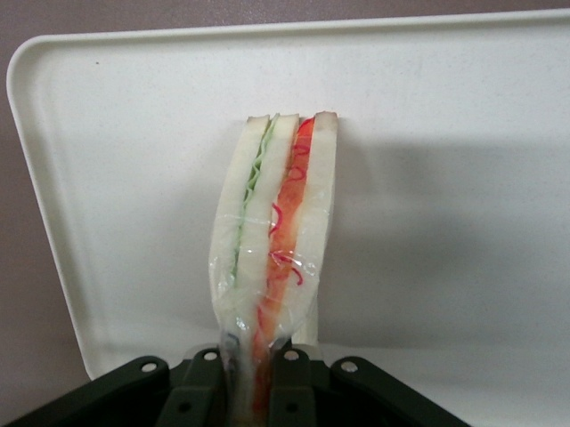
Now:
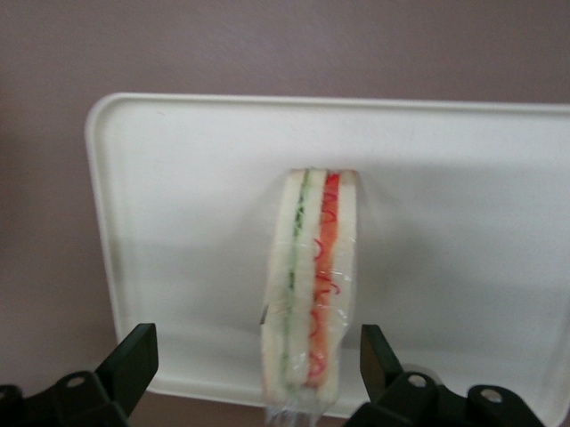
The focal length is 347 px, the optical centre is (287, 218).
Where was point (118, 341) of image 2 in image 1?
[81, 345]
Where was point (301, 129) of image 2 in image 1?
[273, 71]
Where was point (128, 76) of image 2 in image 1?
[50, 15]
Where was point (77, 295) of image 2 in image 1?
[29, 294]
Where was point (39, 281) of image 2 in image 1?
out of view
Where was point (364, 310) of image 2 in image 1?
[367, 302]
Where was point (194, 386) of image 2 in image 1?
hidden
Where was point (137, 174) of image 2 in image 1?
[78, 144]
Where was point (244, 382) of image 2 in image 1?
hidden
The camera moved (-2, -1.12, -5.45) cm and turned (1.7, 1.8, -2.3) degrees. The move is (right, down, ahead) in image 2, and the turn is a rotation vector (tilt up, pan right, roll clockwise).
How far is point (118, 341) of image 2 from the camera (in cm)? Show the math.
In image 1: (81, 345)
Lens distortion: small
Without the rotation = (81, 345) rotated by (-1.7, -1.8, 2.3) degrees = (58, 351)
Parallax in x = 58 - 118 = -60 px
Pixels from centre = 58 - 287 = -229 px
Depth = (focal length · move right - pixels from centre · move ahead) / parallax = (347 · (-2) - (-229) · (-5.45)) / (-60) = (-694 - 1248.05) / (-60) = -1942.05 / (-60) = 32.4 cm
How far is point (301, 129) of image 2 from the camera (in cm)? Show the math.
In image 1: (273, 71)
Lens distortion: small
Without the rotation = (273, 71) rotated by (-1.7, -1.8, 2.3) degrees = (268, 82)
Parallax in y = 82 - 129 = -47 px
Pixels from centre = 82 - 218 = -136 px
Depth = (focal length · move down - pixels from centre · move ahead) / parallax = (347 · (-1.12) - (-136) · (-5.45)) / (-47) = (-388.64 - 741.2) / (-47) = -1129.84 / (-47) = 24.0 cm
